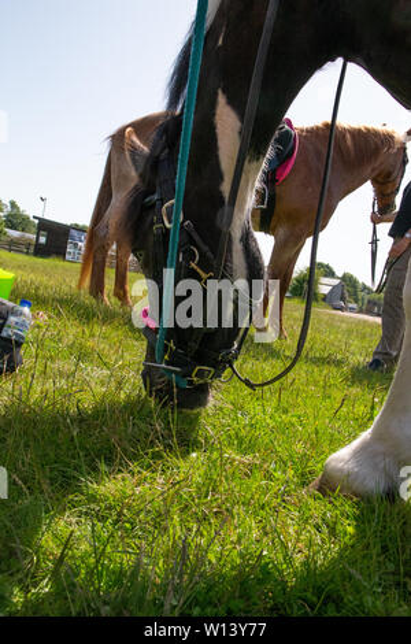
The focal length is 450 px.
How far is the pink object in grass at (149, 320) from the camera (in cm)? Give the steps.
Edges: (143, 308), (155, 331)
Actual span ≈ 10.7 cm
Span in the image = √((155 - 143)² + (331 - 308)²) = 26 px
Distance = focal length × actual span / span in the image = 450 × 10.7 / 26 = 185.2 cm
